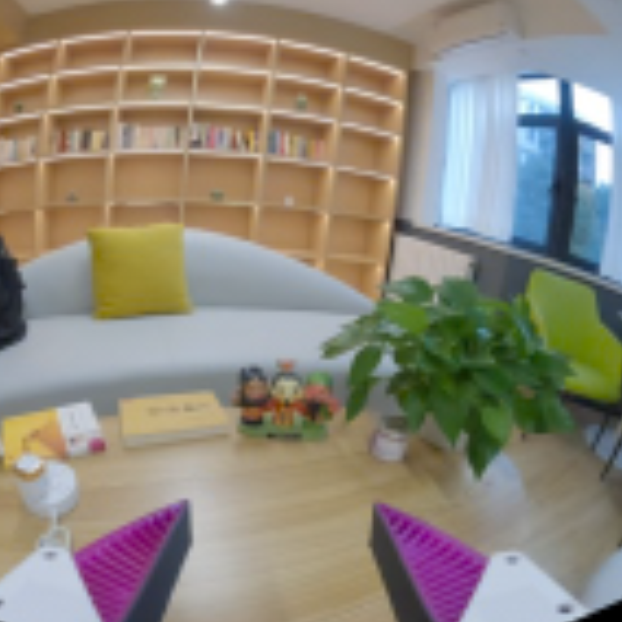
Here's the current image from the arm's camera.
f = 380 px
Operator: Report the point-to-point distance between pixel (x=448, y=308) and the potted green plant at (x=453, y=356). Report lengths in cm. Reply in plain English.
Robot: About 10 cm apart.
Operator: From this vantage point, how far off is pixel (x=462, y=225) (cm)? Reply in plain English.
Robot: That's 299 cm.
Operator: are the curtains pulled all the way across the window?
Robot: no, they're partly open so you can see outside through the glass.
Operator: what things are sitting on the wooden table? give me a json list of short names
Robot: ["yellow and white book or booklet", "tan book or box", "colorful figurines", "leafy green plant", "small whitish jar", "white gadget with a round base"]
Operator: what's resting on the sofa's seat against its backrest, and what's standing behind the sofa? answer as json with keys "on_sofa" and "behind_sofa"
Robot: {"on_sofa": "yellow-green cushion", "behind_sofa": "wooden shelving unit"}
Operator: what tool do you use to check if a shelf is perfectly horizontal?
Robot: a spirit level
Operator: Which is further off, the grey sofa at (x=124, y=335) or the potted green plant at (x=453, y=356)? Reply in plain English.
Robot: I'd go with the grey sofa.
